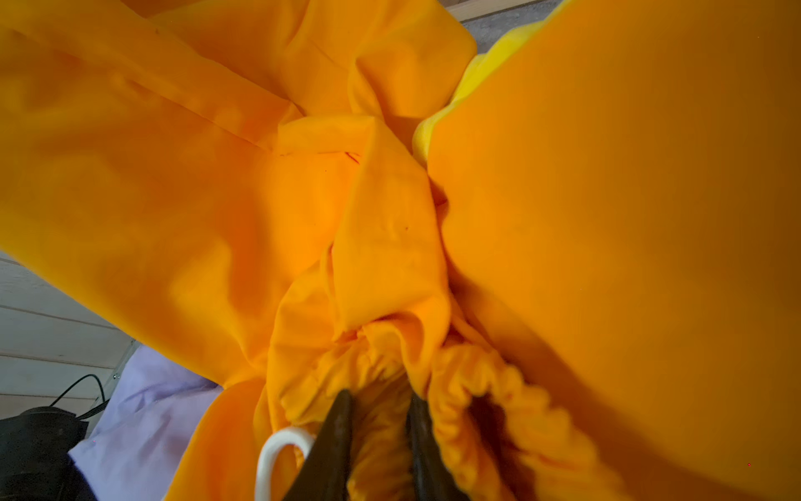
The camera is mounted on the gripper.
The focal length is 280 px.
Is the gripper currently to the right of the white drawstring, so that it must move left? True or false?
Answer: True
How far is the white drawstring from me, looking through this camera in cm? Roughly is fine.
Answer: ~8 centimeters
